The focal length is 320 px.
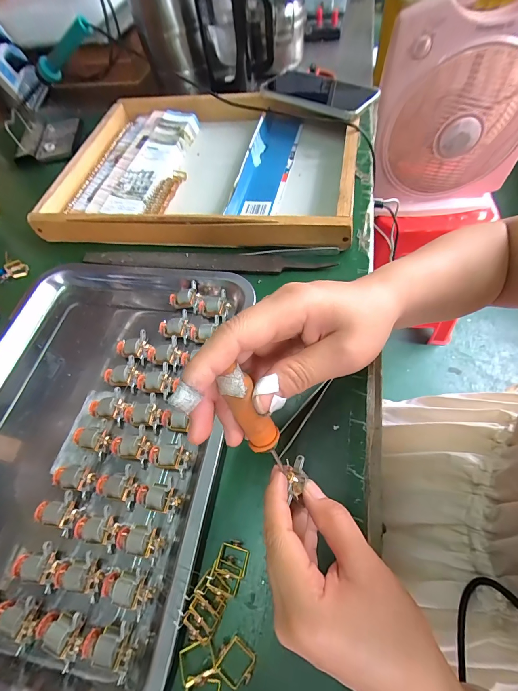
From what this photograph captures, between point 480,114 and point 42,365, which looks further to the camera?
point 480,114

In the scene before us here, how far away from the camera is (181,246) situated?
15.74 inches

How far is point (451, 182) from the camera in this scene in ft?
2.462

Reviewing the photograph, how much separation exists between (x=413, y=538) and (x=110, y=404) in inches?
13.93

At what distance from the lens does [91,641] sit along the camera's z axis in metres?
0.207

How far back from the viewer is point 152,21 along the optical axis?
596 mm

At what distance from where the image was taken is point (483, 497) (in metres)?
0.307

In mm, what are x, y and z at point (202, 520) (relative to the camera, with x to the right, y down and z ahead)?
(-40, 125, 231)

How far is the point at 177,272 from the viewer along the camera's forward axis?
0.357 metres

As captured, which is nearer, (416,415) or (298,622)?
(298,622)

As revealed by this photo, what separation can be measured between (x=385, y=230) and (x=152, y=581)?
864mm

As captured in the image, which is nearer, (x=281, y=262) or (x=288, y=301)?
(x=288, y=301)

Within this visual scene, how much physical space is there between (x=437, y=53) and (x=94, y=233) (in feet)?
2.151

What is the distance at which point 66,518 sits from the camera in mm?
242

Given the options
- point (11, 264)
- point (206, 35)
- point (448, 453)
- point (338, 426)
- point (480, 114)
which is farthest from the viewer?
point (480, 114)

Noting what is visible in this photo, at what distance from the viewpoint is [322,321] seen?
0.163 meters

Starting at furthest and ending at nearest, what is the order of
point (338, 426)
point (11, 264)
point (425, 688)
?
point (11, 264) → point (338, 426) → point (425, 688)

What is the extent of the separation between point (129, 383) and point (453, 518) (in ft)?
1.130

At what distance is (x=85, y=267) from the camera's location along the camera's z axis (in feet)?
1.242

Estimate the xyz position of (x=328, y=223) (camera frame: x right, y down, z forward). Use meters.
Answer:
(0.073, -0.127, 0.338)

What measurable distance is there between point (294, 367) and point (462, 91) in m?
0.748

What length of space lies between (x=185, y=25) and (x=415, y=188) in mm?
580

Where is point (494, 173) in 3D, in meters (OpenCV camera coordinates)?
(0.532, -0.387, 0.731)
